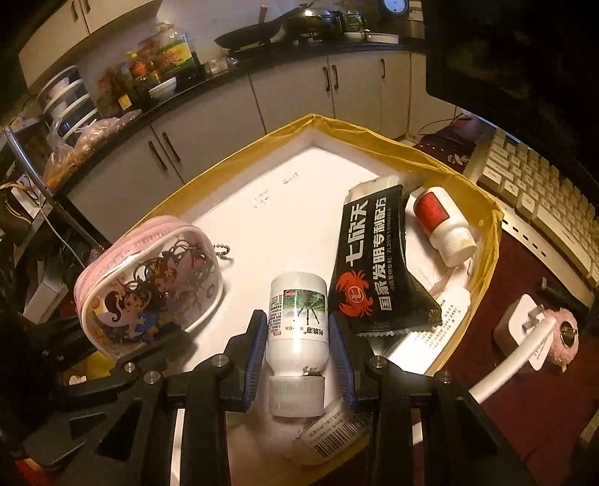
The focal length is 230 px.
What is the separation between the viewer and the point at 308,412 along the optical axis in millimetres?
94

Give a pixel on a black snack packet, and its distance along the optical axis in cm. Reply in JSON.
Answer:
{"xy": [378, 262], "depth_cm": 11.4}

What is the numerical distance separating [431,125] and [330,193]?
5.070ft

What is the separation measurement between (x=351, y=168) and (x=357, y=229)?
4.53 inches

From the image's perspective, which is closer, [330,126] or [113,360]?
[113,360]

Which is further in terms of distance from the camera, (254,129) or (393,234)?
(254,129)

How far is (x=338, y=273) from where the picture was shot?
0.424 feet

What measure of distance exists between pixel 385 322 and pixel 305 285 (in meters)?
0.046

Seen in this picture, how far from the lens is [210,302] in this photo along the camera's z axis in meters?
0.146

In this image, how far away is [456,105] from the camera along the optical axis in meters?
0.207

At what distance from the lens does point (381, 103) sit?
1.049 m

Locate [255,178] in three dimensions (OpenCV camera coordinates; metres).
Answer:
(-0.043, -0.084, 0.231)

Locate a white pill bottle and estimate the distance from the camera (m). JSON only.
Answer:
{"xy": [298, 318], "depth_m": 0.111}

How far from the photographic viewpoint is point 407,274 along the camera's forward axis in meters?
0.103

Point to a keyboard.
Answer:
(543, 191)

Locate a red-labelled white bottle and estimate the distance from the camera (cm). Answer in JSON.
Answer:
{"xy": [446, 224], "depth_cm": 13.1}

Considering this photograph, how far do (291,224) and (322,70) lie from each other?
960 mm

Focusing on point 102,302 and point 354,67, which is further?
point 354,67

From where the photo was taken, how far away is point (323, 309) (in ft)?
0.388

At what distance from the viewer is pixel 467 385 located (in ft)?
0.327

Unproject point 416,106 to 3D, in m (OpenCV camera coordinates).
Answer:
(0.809, -1.017, 1.137)
